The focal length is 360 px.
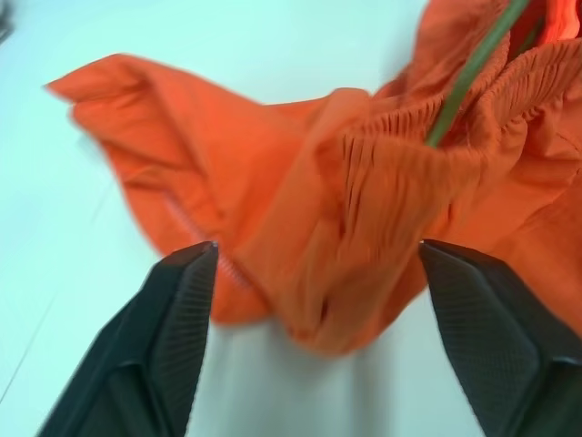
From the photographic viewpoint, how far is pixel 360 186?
9.5 centimetres

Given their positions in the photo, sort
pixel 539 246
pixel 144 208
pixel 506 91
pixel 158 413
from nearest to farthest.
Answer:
1. pixel 158 413
2. pixel 506 91
3. pixel 539 246
4. pixel 144 208

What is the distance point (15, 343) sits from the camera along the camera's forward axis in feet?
0.675

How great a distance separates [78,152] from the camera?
0.266 metres

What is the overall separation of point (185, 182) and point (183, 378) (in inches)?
5.94

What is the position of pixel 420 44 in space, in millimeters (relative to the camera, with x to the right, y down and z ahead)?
(72, -99, 200)

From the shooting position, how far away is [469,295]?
0.251 ft

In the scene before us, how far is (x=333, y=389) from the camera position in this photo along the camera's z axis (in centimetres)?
15.7

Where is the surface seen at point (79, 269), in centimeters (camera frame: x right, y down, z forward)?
(-13.1, 3.0, 22.0)

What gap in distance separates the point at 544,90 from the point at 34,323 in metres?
0.274

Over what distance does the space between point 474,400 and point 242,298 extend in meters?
0.111

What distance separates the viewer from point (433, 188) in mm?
90

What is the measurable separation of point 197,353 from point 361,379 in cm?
10.0

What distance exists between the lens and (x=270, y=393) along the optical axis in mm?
162

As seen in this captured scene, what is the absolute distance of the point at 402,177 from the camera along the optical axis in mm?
91

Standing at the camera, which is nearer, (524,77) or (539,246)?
(524,77)

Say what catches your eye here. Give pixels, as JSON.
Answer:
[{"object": "wire hanger", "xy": [468, 77]}]

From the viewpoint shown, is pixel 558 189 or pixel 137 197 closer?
pixel 558 189
